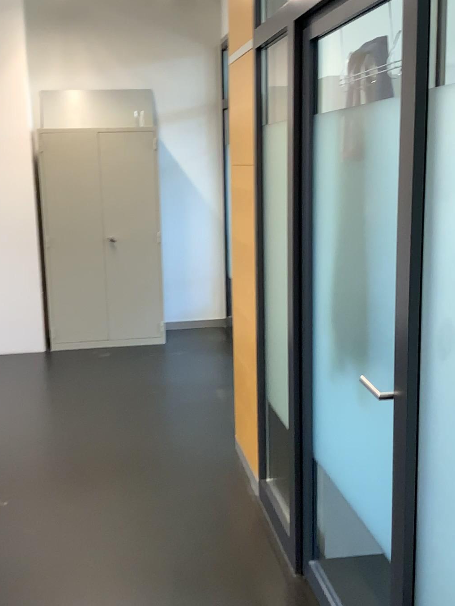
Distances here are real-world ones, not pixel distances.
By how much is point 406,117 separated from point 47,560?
2282 mm

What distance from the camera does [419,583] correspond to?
5.83ft

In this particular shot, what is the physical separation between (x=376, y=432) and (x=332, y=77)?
112 cm

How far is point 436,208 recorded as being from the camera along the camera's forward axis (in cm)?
157

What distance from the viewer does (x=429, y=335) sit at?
63.1 inches

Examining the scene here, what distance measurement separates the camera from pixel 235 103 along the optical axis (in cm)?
330

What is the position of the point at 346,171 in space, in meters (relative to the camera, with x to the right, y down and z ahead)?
(0.36, -0.41, 2.21)

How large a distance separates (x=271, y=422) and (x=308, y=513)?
1.70 feet

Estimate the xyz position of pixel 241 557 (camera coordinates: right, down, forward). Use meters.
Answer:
(0.06, 1.03, 2.96)

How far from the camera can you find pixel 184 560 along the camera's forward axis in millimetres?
2935

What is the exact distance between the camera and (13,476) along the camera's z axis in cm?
369

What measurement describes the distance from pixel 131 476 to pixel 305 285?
1.70 meters

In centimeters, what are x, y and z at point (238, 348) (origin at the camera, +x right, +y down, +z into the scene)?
(6, 23, 366)

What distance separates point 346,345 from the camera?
2259 millimetres

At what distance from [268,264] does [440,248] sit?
153 cm

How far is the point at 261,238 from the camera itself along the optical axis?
3.19 meters

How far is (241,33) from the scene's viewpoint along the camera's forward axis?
3166 mm

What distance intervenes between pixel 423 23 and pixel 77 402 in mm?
3828
